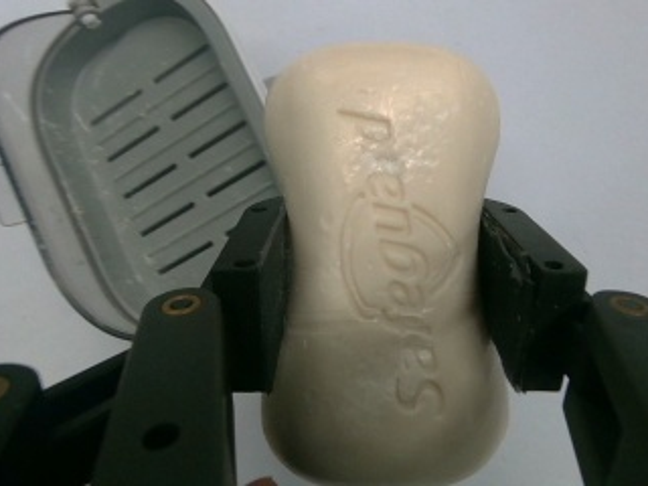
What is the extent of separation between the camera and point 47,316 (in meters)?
0.193

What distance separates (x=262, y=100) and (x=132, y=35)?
0.067m

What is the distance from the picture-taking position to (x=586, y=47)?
0.666ft

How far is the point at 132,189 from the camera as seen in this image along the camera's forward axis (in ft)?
0.565

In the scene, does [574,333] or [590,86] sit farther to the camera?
[590,86]

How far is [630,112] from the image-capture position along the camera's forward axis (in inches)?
7.86

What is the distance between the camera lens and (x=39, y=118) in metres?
0.168

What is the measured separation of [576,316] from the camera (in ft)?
0.232

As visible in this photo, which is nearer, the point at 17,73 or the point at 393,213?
the point at 393,213

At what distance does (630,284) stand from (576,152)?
0.066 m

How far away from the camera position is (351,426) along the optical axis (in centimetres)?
7.4

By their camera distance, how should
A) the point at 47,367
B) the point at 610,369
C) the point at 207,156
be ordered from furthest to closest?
the point at 47,367 > the point at 207,156 > the point at 610,369

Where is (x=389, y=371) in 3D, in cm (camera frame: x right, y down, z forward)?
(1.1, 2.2, 7.4)

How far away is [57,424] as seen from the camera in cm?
6.6

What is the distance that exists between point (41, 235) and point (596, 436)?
0.158m

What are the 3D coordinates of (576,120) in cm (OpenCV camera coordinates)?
(11.9, -5.8, 20.0)

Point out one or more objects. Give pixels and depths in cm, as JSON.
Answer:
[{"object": "open grey soap case", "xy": [114, 152], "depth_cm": 17.4}]
